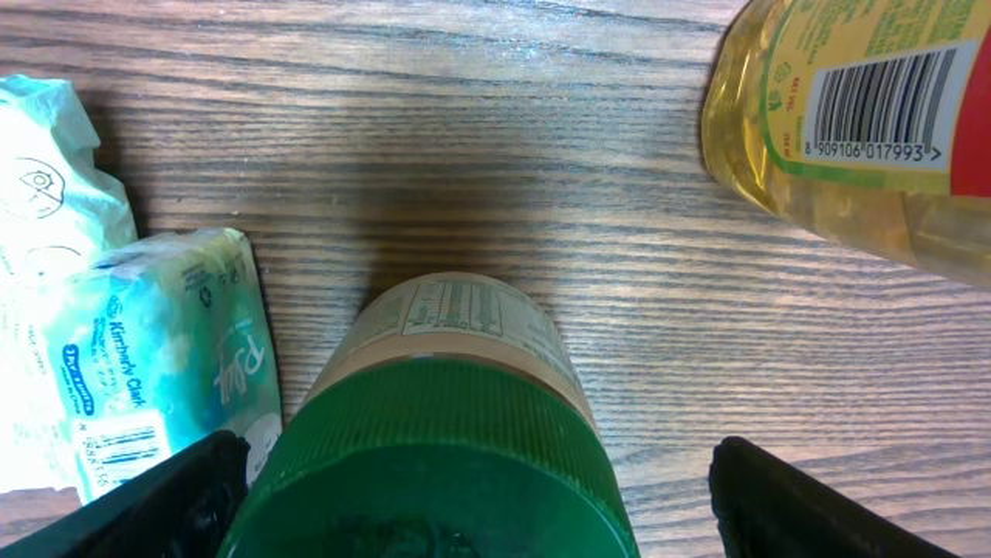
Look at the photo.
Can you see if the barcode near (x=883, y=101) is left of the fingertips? No
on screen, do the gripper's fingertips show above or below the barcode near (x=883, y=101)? Below
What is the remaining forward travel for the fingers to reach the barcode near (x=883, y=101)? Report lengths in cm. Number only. 1.2
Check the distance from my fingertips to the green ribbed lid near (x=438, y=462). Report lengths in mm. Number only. 34
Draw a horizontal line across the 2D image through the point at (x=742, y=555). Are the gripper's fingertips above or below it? Above
